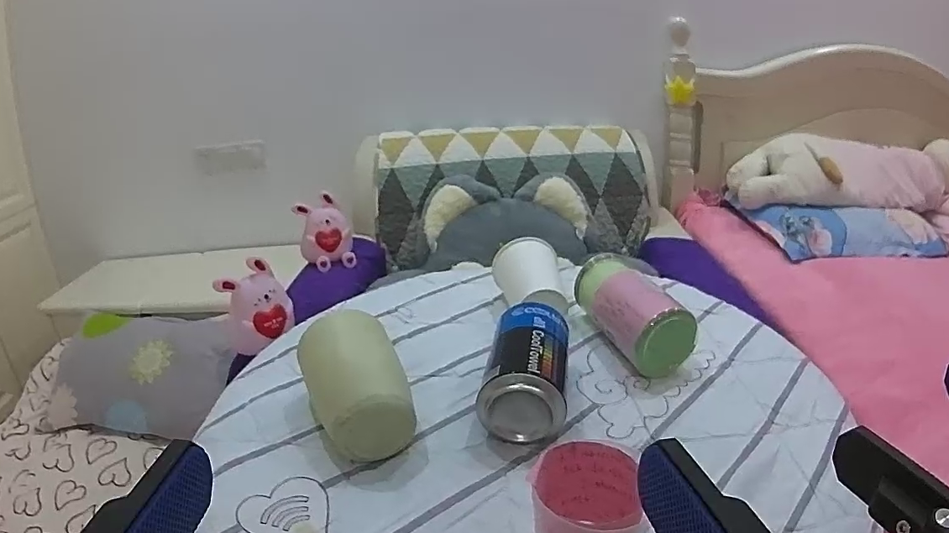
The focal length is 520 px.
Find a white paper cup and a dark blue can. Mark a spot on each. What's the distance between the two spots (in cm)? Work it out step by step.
White paper cup: at (525, 266), depth ≈ 51.1 cm
Dark blue can: at (523, 373), depth ≈ 34.0 cm
Difference in the image plane ≈ 8.8 cm
Depth difference = 51.1 − 34.0 = 17.1 cm
Straight-line distance = √(difference in the image plane² + depth difference²) = √(8.8² + 17.1²) = 19.2 cm
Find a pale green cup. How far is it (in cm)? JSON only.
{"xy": [357, 384], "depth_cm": 34.7}
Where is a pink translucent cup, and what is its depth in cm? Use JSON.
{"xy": [587, 518], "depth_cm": 22.6}
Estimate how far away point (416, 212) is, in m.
1.202
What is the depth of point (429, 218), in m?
1.144
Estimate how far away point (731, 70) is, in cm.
113.1
